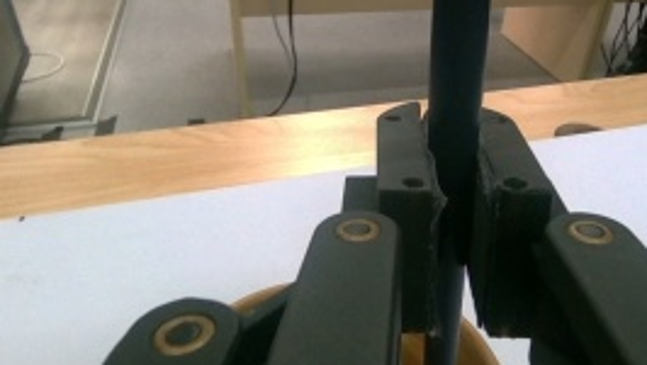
From this vantage point, how far off is point x=329, y=302 in meters?
Answer:
0.06 meters
For this photo, is point x=183, y=8 or point x=161, y=76 closer to the camera?
Answer:
point x=161, y=76
depth of point x=108, y=100
Report lengths in meters.
Answer:
1.80 meters
Is the distance from the camera to point x=234, y=254 smaller than the distance from the camera to point x=341, y=295? Answer yes or no.
Answer:
no
Any idea how far point x=234, y=254 is from point x=341, y=295 in meters?
Answer:
0.20 meters
Estimate how far point x=161, y=76 lies from point x=183, y=8 in the physical scene. Report lengths in meters.
Answer:
0.67 meters
depth of point x=207, y=32
Report lengths in meters.
Answer:
2.24 meters
